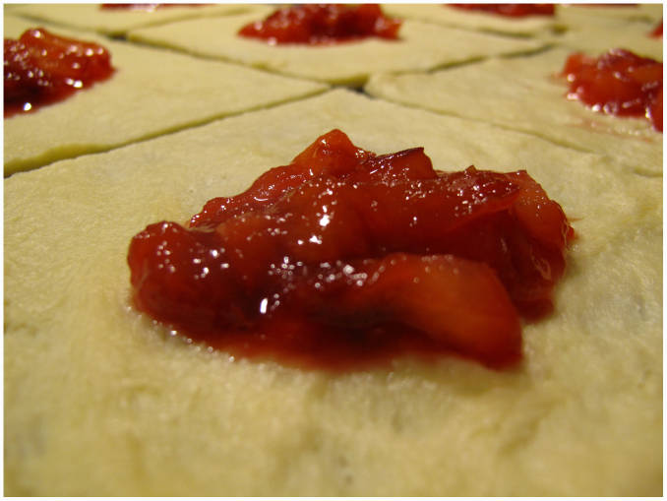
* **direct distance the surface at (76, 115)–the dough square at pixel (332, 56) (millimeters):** 70
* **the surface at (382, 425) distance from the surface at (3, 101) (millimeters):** 110
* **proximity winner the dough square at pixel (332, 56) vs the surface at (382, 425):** surface at (382, 425)
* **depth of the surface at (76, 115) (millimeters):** 176
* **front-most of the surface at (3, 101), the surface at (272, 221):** surface at (272, 221)
